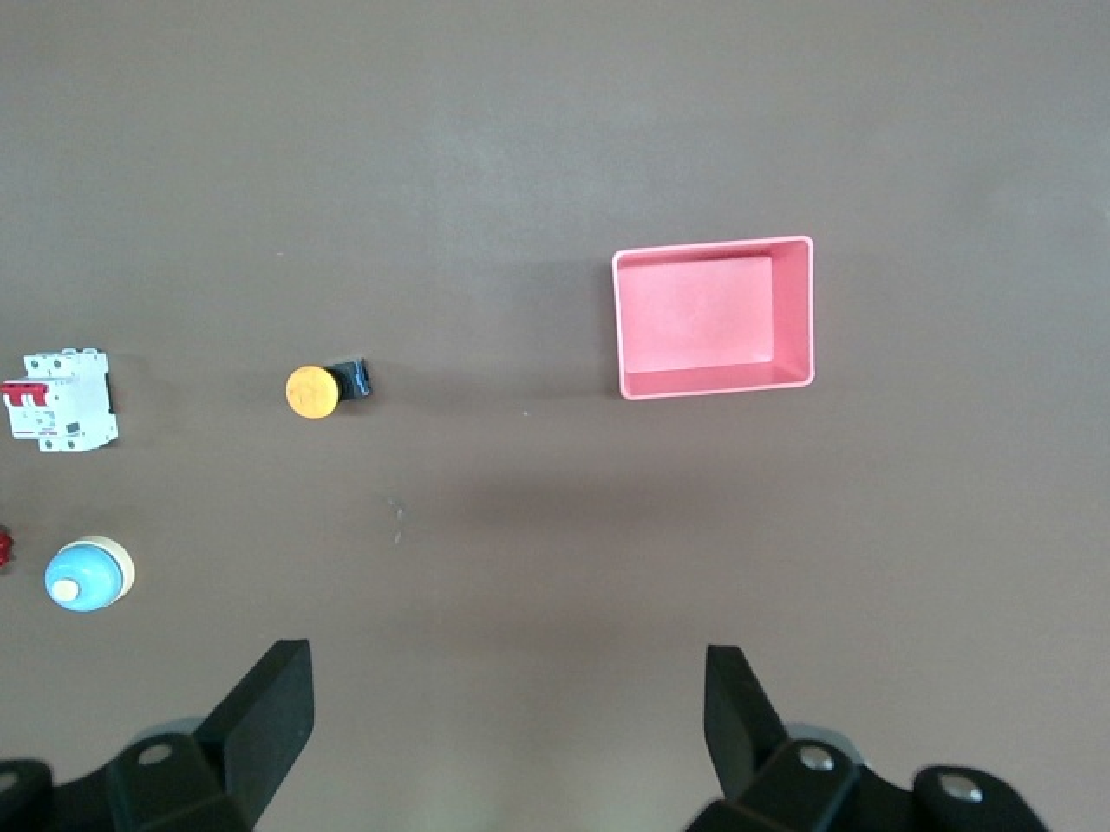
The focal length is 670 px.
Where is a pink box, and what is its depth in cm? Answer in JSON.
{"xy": [713, 318], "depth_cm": 55.5}
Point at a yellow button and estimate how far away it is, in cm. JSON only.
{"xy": [316, 389], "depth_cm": 48.9}
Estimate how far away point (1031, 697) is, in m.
0.635
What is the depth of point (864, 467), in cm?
58.5
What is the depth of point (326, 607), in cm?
60.9
